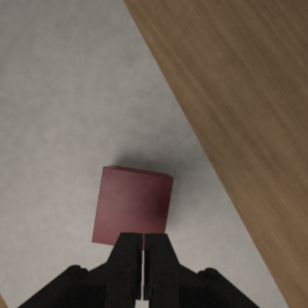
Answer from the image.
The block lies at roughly 15.1 cm from the camera.
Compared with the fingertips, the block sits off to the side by 0.9 cm left.
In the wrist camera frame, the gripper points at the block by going up.
